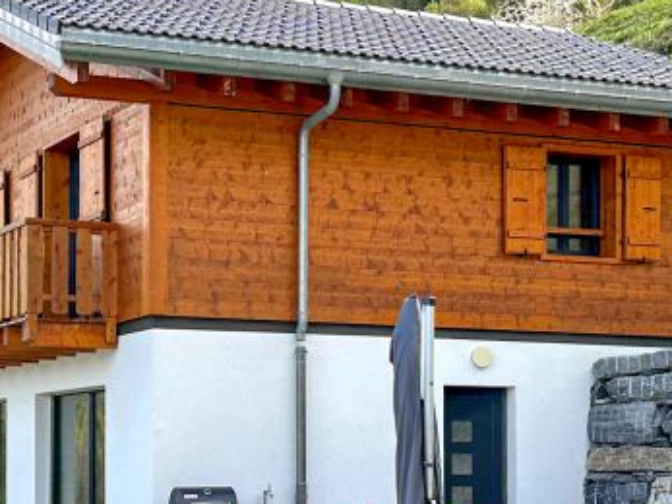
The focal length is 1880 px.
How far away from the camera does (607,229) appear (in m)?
19.6

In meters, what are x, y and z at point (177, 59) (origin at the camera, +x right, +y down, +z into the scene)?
(-1.37, -1.67, 16.20)

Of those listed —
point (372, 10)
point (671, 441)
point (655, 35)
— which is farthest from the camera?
point (655, 35)

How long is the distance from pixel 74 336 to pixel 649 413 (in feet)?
17.9

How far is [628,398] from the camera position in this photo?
59.9ft

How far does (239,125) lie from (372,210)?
5.27ft

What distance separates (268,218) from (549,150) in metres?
3.27

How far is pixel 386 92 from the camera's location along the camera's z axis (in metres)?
18.0

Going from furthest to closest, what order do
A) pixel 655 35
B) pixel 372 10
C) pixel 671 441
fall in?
1. pixel 655 35
2. pixel 372 10
3. pixel 671 441

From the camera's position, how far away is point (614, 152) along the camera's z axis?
19.5m

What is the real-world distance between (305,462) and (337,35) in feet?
13.8

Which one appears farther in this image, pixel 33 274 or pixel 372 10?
pixel 372 10

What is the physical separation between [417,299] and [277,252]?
3.33 metres

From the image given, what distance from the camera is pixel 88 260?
57.9ft

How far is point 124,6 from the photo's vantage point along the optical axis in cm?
1806

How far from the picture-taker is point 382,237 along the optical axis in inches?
718

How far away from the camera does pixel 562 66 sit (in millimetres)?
18820

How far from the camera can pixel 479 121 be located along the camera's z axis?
18.7 metres

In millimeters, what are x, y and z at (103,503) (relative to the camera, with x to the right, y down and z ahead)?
(-2338, 2526, 18806)

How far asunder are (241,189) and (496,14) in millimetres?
47283

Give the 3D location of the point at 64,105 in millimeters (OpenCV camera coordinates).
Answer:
(-2856, -1542, 19675)

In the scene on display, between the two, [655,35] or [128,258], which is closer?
[128,258]

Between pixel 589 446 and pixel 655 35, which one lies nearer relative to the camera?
pixel 589 446
